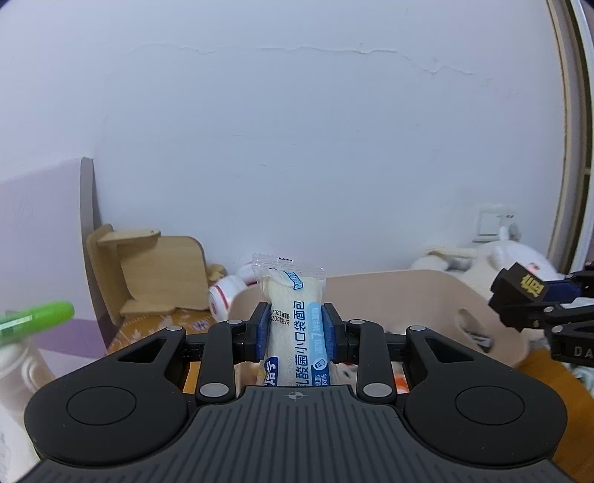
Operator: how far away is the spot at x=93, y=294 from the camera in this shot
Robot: about 0.396 m
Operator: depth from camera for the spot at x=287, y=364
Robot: about 0.117 m
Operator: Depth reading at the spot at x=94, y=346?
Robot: about 0.411 m
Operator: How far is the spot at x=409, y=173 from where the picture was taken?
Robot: about 0.481 m
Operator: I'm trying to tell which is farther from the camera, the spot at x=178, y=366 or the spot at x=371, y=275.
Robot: the spot at x=371, y=275
